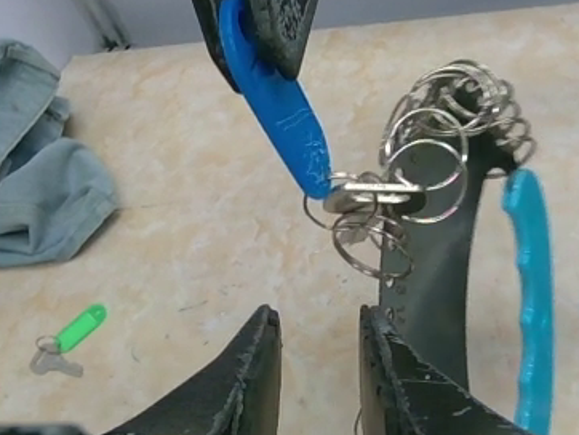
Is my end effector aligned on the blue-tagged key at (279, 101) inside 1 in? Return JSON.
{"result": false}
